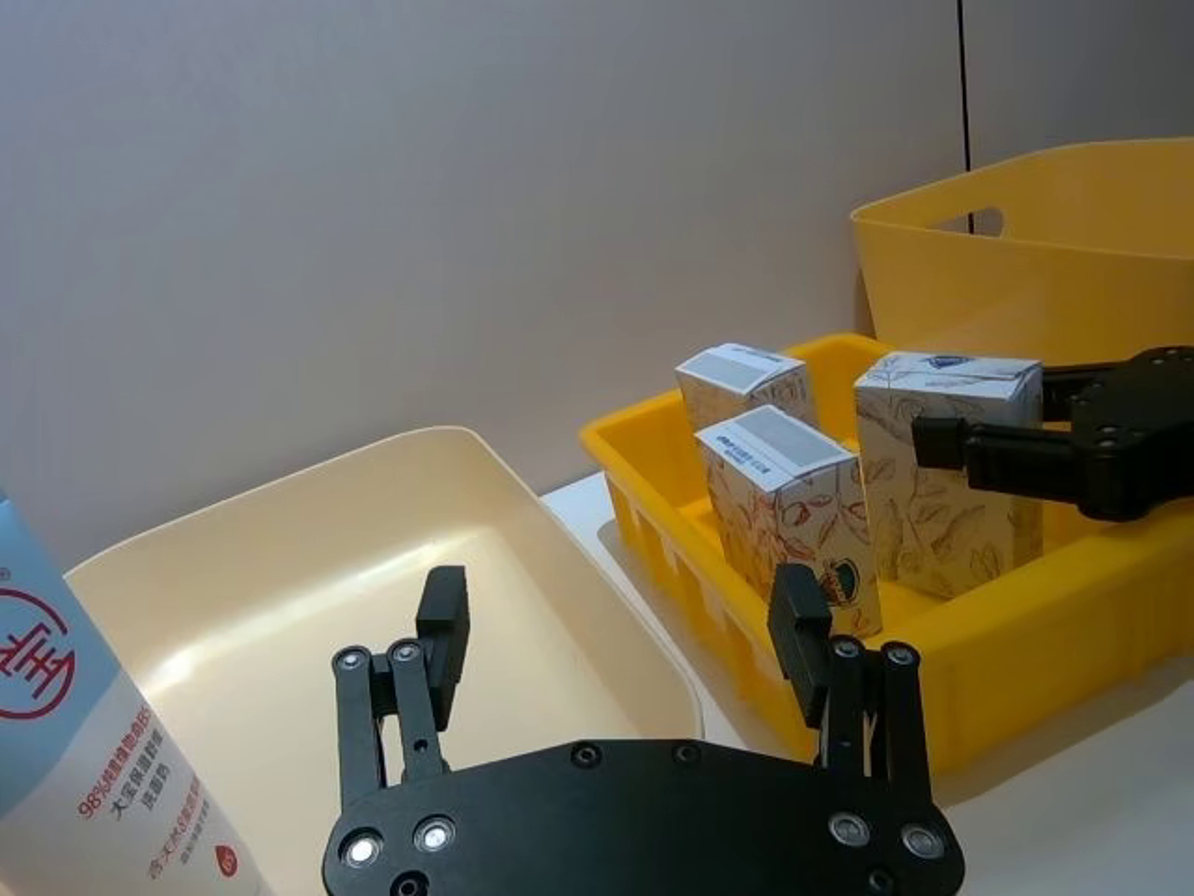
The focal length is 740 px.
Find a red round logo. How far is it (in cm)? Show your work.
Location: (34, 648)
Edge pixels: (37, 600), (37, 717)
Size in pixels = 717 - 600 = 117 px
True size ≈ 3.3 cm
Depth = focal length × true size / size in pixels = 740 × 3.3 / 117 = 20.9 cm
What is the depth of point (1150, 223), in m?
0.51
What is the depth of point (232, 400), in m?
0.43
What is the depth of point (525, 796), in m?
0.12
